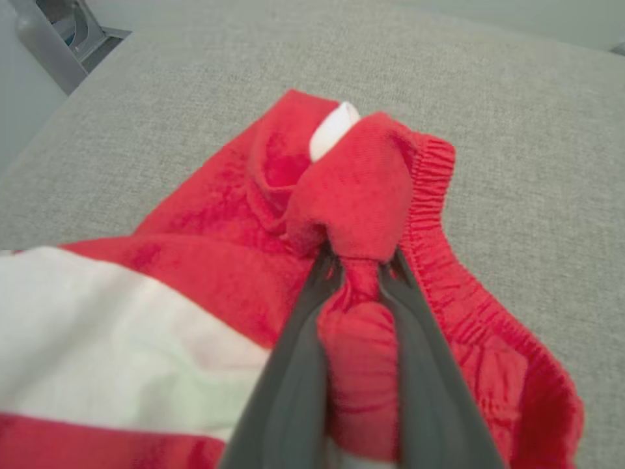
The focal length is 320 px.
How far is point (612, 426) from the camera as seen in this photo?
100 mm

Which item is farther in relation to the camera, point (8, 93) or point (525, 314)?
point (8, 93)

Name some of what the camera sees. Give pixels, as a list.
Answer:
- garment [355, 189]

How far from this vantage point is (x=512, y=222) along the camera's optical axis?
5.29 inches

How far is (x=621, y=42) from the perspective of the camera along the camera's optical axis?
401mm

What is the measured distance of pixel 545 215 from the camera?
0.441 feet

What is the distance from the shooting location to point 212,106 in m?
0.188

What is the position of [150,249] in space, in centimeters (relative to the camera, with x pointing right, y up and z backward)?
(-5.8, -0.5, -12.1)

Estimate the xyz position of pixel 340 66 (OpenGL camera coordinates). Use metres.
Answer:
(0.017, 0.104, -0.192)

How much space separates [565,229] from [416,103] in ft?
0.328

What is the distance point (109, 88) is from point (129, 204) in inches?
4.06

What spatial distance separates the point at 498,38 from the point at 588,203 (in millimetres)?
136

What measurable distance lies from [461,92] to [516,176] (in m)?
0.063

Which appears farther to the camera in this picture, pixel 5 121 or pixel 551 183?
pixel 5 121

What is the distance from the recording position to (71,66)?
1.715ft

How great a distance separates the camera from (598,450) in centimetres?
9.8

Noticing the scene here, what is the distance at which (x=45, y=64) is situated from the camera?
490 millimetres

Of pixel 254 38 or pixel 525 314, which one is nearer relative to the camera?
pixel 525 314
